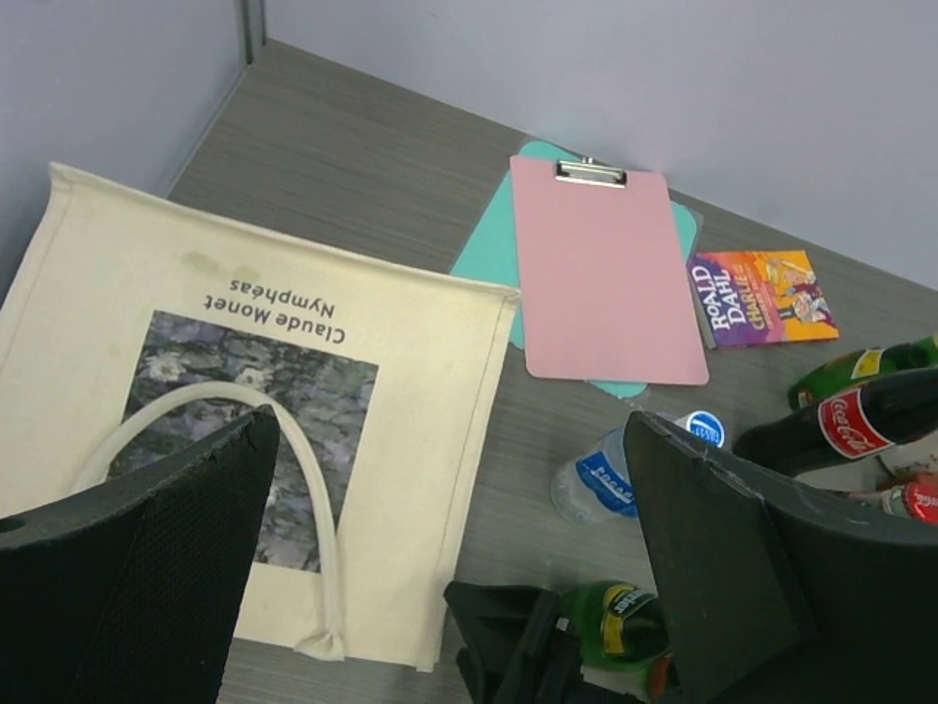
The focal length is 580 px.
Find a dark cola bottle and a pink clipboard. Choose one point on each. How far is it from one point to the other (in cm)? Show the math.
Dark cola bottle: pixel (890, 411), depth ≈ 46.7 cm
Pink clipboard: pixel (607, 299), depth ≈ 67.0 cm
Gap in the image plane ≈ 21.6 cm
Depth gap = 67.0 − 46.7 = 20.3 cm
Straight-line distance = √(gap in the image plane² + depth gap²) = √(21.6² + 20.3²) = 29.6 cm
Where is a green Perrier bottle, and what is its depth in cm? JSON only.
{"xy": [617, 616], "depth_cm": 40.8}
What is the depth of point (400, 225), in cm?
64.9
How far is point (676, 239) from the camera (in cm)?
73.1
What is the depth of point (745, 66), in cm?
62.1
